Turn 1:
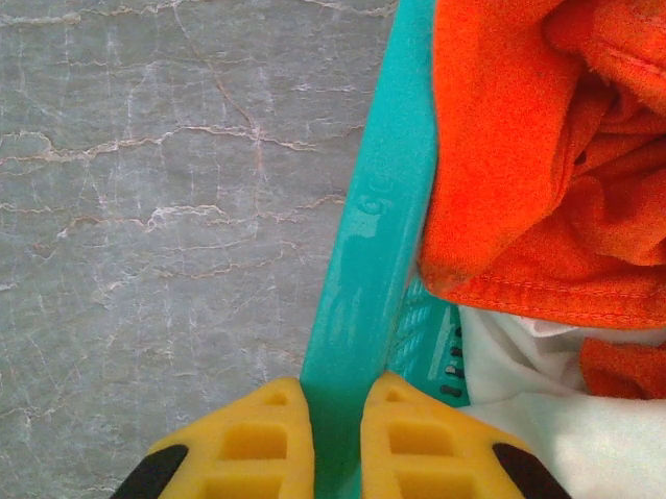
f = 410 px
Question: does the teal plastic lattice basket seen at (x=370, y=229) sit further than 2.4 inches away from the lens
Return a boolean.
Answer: True

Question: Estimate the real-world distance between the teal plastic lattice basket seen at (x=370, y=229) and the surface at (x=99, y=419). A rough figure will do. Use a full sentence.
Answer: As the crow flies, the teal plastic lattice basket seen at (x=370, y=229) to the surface at (x=99, y=419) is 8 inches.

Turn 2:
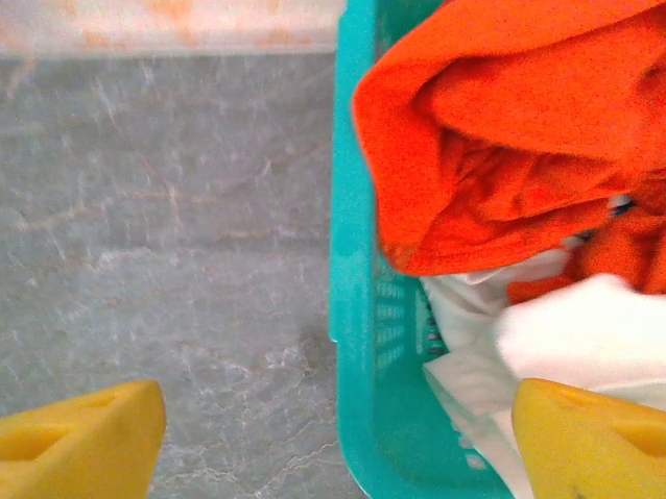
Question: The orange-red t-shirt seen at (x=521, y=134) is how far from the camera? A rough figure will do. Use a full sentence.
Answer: The z-distance from the camera to the orange-red t-shirt seen at (x=521, y=134) is 6 inches.

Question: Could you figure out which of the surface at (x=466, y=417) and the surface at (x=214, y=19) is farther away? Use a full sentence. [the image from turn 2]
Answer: Ranking the surface at (x=466, y=417) and the surface at (x=214, y=19) by depth, the farther comes out as the surface at (x=214, y=19).

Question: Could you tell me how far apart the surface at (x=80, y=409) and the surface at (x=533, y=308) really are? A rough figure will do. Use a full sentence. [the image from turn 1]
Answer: In the real scene, the surface at (x=80, y=409) and the surface at (x=533, y=308) are separated by 8 inches, point to point.

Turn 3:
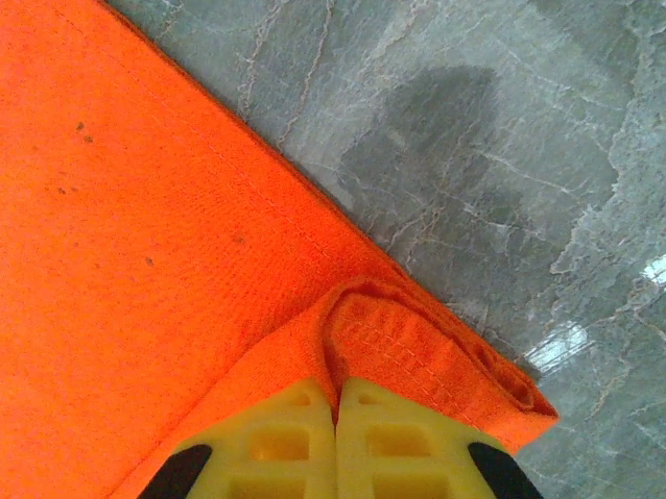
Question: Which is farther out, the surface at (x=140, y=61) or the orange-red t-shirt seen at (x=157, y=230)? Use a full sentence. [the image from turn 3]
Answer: Between the orange-red t-shirt seen at (x=157, y=230) and the surface at (x=140, y=61), the one that lies farther from the camera is the orange-red t-shirt seen at (x=157, y=230).

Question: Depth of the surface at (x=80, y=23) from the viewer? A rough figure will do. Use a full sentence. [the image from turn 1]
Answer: The distance between the lens and the surface at (x=80, y=23) is 8 inches.

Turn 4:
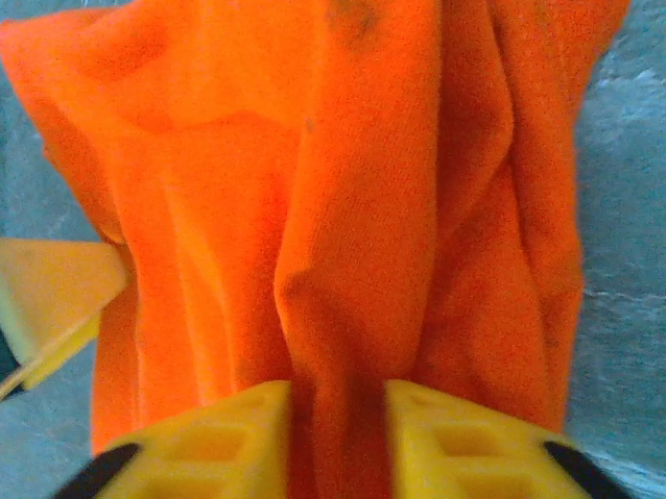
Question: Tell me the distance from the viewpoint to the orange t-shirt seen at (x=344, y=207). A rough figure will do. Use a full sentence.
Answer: Measured from the camera, the orange t-shirt seen at (x=344, y=207) is 3 inches away.

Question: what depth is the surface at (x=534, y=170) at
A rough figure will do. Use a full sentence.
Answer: The camera sees the surface at (x=534, y=170) at a depth of 4 inches.

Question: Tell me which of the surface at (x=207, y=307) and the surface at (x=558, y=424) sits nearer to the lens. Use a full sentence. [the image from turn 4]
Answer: Of the surface at (x=207, y=307) and the surface at (x=558, y=424), nearest the camera position is the surface at (x=558, y=424).

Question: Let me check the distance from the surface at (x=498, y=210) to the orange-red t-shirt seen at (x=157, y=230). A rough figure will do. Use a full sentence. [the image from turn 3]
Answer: Between the surface at (x=498, y=210) and the orange-red t-shirt seen at (x=157, y=230), the distance is 4 inches.

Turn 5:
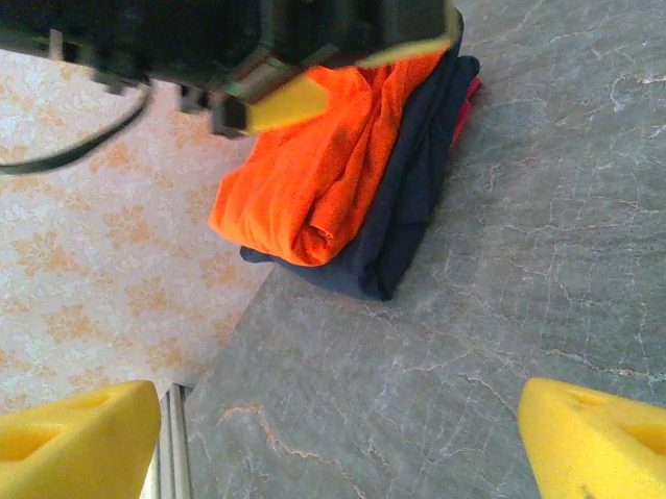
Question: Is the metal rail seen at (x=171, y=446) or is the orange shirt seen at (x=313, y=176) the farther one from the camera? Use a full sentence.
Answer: Comparing how far the metal rail seen at (x=171, y=446) and the orange shirt seen at (x=313, y=176) are from the camera, the farther is the metal rail.

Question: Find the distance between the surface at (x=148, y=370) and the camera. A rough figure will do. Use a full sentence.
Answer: Judging by eye, the surface at (x=148, y=370) is 22 inches from the camera.

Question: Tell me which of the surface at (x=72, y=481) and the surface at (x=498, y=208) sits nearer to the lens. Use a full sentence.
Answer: Of the surface at (x=72, y=481) and the surface at (x=498, y=208), the lower depth value goes to the surface at (x=72, y=481).

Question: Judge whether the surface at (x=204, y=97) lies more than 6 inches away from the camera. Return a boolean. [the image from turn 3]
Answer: False

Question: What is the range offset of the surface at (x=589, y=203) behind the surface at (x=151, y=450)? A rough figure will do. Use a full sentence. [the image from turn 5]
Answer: Depth-wise, the surface at (x=589, y=203) exceeds the surface at (x=151, y=450) by 5 inches.

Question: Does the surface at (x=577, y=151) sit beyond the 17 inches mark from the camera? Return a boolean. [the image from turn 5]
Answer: False

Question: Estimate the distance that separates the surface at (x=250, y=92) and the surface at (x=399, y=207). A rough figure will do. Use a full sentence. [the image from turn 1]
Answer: Taking depth into account, the surface at (x=250, y=92) and the surface at (x=399, y=207) are 6 inches apart.

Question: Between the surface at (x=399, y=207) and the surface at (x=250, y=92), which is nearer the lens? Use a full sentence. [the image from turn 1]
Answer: Comparing how far the surface at (x=250, y=92) and the surface at (x=399, y=207) are from the camera, the nearer is the surface at (x=399, y=207).

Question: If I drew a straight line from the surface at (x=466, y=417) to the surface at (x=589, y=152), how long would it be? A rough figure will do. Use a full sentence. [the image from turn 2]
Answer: From the surface at (x=466, y=417) to the surface at (x=589, y=152) it is 5 inches.

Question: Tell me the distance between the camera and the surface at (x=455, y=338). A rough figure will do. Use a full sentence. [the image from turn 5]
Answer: In camera coordinates, the surface at (x=455, y=338) has a depth of 10 inches.

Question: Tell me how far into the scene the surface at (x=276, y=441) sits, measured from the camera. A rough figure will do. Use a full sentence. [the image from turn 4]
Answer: The range from the camera to the surface at (x=276, y=441) is 3 inches.

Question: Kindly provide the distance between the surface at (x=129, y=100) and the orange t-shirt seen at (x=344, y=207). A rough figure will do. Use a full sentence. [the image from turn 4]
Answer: The segment joining the surface at (x=129, y=100) and the orange t-shirt seen at (x=344, y=207) has a length of 3 inches.

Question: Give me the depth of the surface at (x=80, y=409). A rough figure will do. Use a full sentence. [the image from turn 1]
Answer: Judging by eye, the surface at (x=80, y=409) is 8 inches from the camera.

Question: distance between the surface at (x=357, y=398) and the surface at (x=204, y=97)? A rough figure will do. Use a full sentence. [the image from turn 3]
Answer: The distance of the surface at (x=357, y=398) from the surface at (x=204, y=97) is about 4 inches.

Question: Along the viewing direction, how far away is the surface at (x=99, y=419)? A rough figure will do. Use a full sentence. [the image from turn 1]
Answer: The depth of the surface at (x=99, y=419) is 8 inches.

